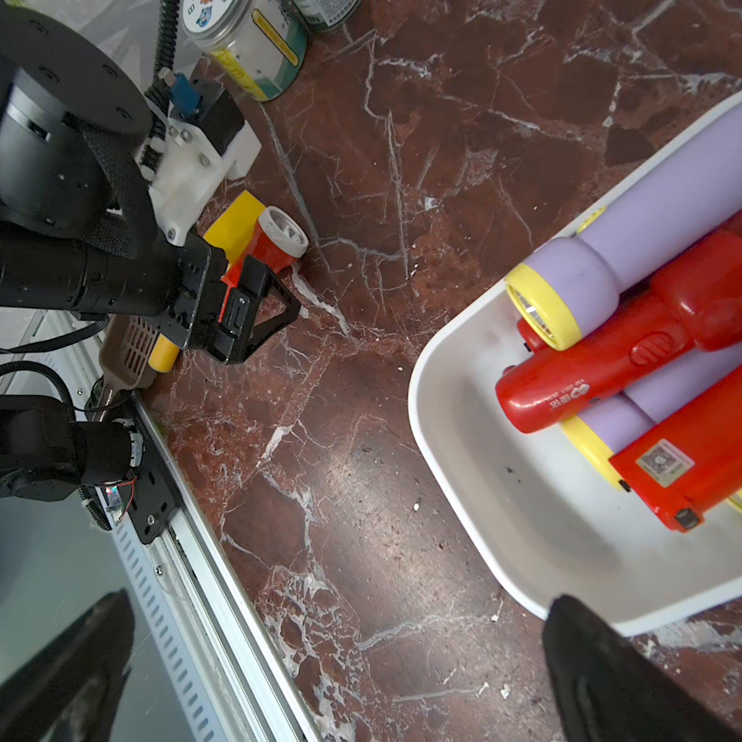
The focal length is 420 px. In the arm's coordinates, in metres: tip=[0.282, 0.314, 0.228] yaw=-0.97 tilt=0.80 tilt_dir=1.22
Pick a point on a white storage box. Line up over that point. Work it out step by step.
White storage box: at (465, 510)
Where the gripper would land: (495, 507)
Offset right in the image ≈ -0.010 m
Offset up in the image ≈ 0.002 m
Image right, in the arm's axes = (cos(yaw), sin(yaw)) = (cos(-0.97), sin(-0.97)) = (0.565, -0.825)
Image up, in the arm's axes = (-sin(yaw), cos(yaw)) = (0.825, 0.565)
Move = offset right × image right + offset up × image up = -0.010 × (0.565, -0.825) + 0.002 × (0.825, 0.565) = (-0.004, 0.009) m
Target = tip + move = (0.282, 0.314) + (-0.004, 0.009) = (0.278, 0.323) m
Length of the move = √((-0.004)² + 0.009²) = 0.010 m
Lined up already (within 0.02 m)? 0.010 < 0.02, so yes
